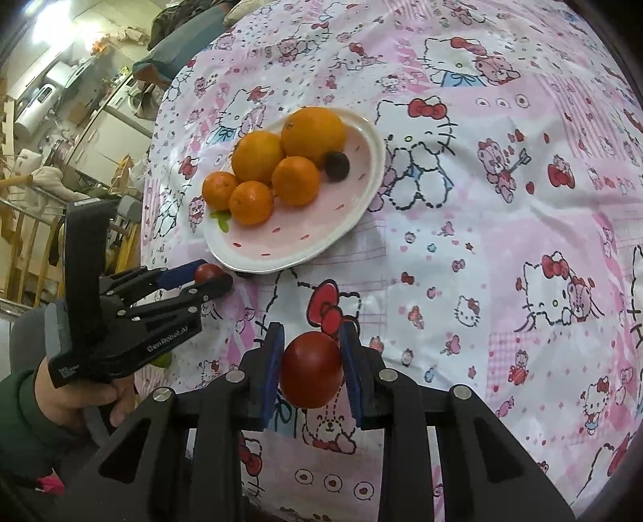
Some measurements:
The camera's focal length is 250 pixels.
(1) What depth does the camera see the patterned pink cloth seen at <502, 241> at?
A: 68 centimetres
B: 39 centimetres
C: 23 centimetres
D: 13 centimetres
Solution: D
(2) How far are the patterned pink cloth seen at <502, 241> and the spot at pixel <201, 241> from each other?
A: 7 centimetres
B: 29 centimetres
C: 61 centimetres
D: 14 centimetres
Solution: B
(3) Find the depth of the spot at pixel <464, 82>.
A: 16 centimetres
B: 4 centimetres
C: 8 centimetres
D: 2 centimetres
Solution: A
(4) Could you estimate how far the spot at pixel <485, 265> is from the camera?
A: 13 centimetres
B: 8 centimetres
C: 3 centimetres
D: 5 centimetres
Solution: A
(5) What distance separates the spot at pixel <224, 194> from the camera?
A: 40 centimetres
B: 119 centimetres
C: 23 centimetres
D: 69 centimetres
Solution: C
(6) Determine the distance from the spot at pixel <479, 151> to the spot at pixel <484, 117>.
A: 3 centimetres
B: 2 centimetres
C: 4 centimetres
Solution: C
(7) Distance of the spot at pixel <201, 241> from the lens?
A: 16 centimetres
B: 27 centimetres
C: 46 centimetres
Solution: B
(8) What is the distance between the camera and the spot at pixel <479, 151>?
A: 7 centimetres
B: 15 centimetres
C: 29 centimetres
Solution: B
